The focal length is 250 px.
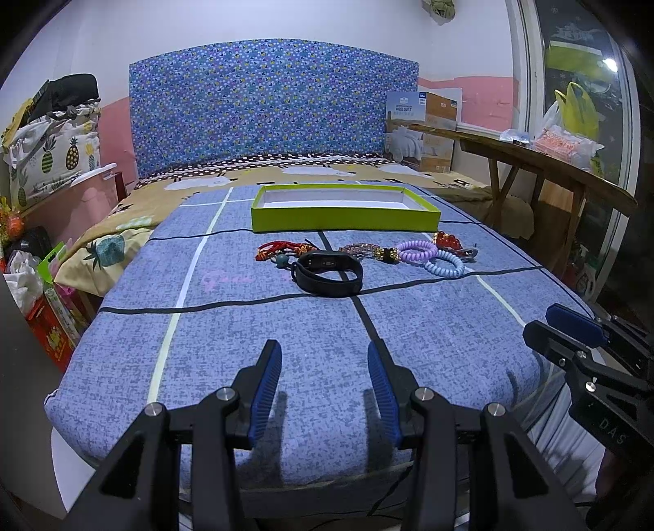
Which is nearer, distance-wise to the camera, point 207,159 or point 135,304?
point 135,304

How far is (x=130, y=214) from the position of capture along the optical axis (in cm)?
61.8

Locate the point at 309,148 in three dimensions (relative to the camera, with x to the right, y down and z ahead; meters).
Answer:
(-0.093, -0.857, 1.475)

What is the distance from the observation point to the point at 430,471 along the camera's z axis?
4.5 centimetres

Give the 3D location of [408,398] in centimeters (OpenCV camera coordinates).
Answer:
(2.9, 4.0, 7.6)

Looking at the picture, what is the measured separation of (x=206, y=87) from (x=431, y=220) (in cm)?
152.1

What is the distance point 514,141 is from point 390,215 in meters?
0.84

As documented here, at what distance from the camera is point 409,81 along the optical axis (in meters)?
1.33

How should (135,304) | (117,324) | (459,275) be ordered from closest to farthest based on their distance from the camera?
(117,324) < (135,304) < (459,275)

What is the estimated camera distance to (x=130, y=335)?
0.16 metres

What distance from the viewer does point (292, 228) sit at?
33.4 cm

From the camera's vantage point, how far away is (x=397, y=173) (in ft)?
3.95

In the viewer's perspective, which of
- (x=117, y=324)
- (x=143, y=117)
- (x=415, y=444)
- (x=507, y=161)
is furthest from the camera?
(x=143, y=117)

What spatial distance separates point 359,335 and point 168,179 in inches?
51.23

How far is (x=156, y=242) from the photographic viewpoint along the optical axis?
0.30m

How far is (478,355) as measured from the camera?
15.9 cm

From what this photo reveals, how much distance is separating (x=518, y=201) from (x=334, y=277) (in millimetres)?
1238

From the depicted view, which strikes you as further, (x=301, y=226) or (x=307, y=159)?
(x=307, y=159)

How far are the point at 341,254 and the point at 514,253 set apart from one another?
0.980 ft

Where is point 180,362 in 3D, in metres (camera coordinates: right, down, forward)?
(-0.100, 0.057, 0.148)

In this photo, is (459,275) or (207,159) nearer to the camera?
(459,275)

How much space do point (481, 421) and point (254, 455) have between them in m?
0.11

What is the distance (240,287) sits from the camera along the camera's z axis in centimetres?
22.5
